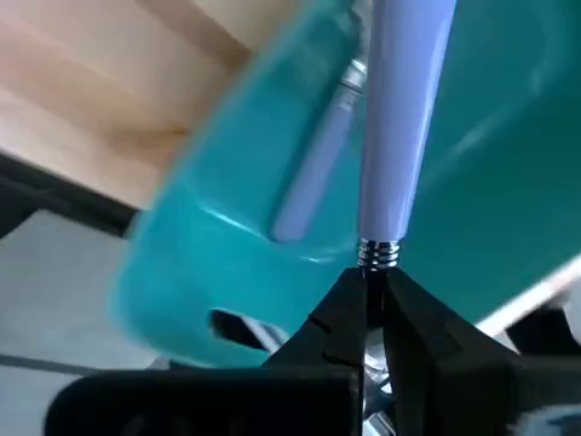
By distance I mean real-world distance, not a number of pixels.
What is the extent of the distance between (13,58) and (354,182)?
15.1cm

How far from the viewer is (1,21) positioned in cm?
14.4

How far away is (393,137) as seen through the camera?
77mm

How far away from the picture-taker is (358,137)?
19.3cm

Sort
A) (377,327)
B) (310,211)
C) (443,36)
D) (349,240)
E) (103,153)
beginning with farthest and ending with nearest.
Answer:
(349,240)
(310,211)
(103,153)
(377,327)
(443,36)

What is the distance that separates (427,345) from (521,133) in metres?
0.184

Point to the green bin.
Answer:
[547, 158]

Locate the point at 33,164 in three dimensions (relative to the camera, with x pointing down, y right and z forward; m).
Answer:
(-0.023, -0.109, 0.179)

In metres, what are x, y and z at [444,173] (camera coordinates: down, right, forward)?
(-0.025, 0.088, 0.216)

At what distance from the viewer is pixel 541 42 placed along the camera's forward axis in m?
0.174

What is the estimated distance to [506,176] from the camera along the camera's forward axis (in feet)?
0.667

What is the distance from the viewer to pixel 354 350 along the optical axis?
0.062 meters

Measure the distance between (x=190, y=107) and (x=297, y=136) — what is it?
49 mm

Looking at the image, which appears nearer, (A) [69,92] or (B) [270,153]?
(A) [69,92]

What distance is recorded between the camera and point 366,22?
6.20 inches

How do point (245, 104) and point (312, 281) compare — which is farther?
point (312, 281)

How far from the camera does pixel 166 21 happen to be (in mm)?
150
